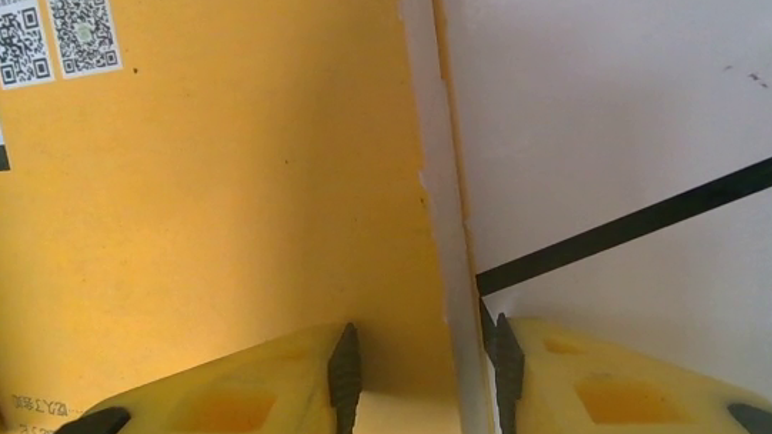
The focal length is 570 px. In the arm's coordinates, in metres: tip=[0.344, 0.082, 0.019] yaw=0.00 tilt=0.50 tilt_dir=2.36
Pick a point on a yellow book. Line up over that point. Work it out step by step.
Yellow book: pixel (216, 180)
Spot straight below the gripper: (425, 349)
Offset right in the picture ≈ -0.035 m
Offset up in the picture ≈ 0.028 m
Picture right, in the arm's axes = (cos(yaw), sin(yaw)) = (cos(0.00), sin(0.00)) = (1.000, 0.000)
Picture up, in the arm's axes = (-sin(yaw), cos(yaw)) = (0.000, 1.000)
Move = offset right × picture right + offset up × picture up = -0.035 × (1.000, 0.000) + 0.028 × (0.000, 1.000) = (-0.035, 0.028) m
Target = tip + move = (0.344, 0.082) + (-0.035, 0.028) = (0.309, 0.110) m
Length of the move = √((-0.035)² + 0.028²) = 0.045 m
Lined up to begin with (within 0.02 m)? 0.045 ≥ 0.02, so no
